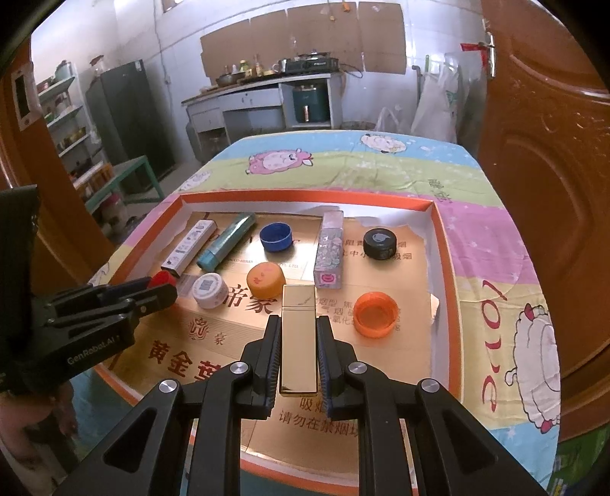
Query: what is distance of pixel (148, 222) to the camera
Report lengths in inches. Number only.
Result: 12.0
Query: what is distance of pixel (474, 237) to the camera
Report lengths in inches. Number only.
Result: 7.9
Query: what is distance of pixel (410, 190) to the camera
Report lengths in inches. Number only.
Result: 10.6
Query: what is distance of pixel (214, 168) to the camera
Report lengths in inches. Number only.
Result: 15.8
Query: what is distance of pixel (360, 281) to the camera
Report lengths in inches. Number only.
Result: 7.0
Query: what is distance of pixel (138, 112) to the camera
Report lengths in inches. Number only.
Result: 65.5
